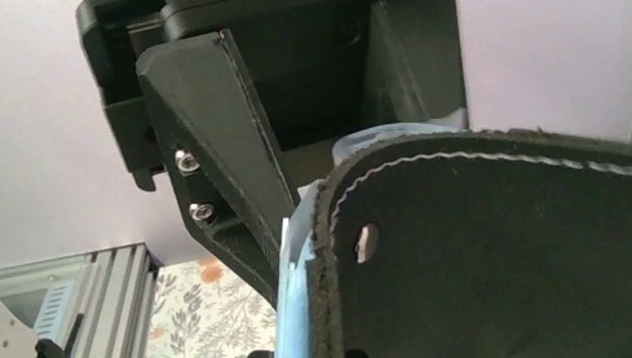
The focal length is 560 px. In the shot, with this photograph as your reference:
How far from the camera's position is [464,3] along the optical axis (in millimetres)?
646

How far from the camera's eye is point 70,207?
756 mm

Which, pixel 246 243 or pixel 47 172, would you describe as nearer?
pixel 246 243

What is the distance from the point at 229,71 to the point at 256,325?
0.569 m

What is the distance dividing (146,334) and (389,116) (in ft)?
2.005

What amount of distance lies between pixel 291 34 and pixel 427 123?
0.041 m

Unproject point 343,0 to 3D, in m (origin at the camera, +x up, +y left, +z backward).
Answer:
(0.043, -0.007, -0.135)

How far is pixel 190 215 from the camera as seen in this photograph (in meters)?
0.151

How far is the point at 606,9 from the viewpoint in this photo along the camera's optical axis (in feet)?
2.190

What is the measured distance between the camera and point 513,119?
74.3cm

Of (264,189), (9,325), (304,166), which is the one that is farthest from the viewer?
(9,325)

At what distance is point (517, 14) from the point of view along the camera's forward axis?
0.660 metres

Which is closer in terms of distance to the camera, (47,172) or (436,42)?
(436,42)

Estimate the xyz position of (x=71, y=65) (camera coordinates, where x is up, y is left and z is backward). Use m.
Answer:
(0.133, 0.286, -0.640)

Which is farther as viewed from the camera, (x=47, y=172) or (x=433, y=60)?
(x=47, y=172)

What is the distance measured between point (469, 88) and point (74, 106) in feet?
1.619

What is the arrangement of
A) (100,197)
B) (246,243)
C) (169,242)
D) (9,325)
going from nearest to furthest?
(246,243)
(9,325)
(100,197)
(169,242)

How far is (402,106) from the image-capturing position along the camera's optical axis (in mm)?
131

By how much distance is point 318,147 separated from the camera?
0.166m

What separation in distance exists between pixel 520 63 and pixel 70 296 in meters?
0.660

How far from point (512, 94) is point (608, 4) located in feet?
0.485

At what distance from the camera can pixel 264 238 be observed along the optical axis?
11.4 cm

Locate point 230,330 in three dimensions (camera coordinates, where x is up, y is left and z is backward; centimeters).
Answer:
(-17.9, 10.1, -65.3)
